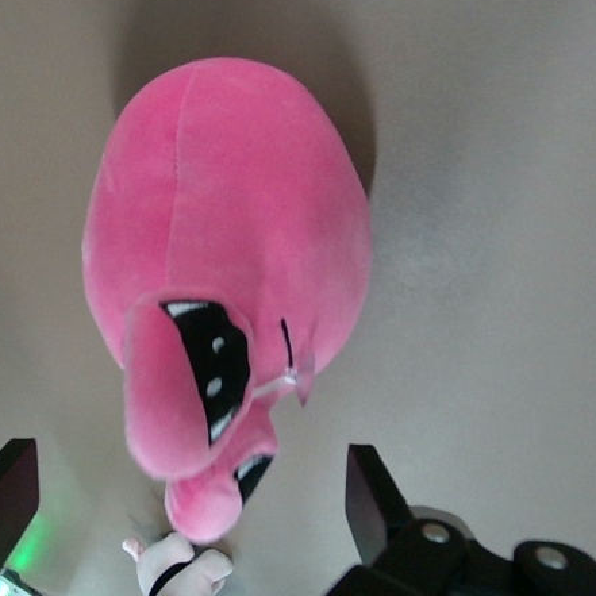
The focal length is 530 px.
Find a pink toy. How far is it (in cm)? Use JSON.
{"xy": [229, 241], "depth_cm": 19.4}
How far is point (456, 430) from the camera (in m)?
0.386
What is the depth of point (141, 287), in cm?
20.9
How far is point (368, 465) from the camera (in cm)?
13.4
